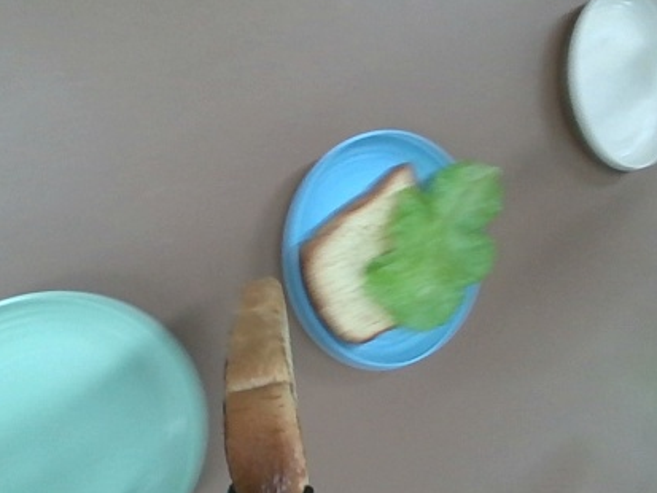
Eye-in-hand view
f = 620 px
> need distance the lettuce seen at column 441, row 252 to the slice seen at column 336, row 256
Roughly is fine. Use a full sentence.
A straight line from the lettuce seen at column 441, row 252 to the slice seen at column 336, row 256 would be 4 in long.
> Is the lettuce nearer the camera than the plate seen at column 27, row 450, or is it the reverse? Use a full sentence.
Between the plate seen at column 27, row 450 and the lettuce, the nearer to the camera turns out to be the plate.
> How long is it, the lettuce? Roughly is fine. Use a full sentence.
Taking its longest dimension, the lettuce measures about 6 in.
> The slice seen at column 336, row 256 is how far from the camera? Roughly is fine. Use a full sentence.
The distance between the lens and the slice seen at column 336, row 256 is 20 in.
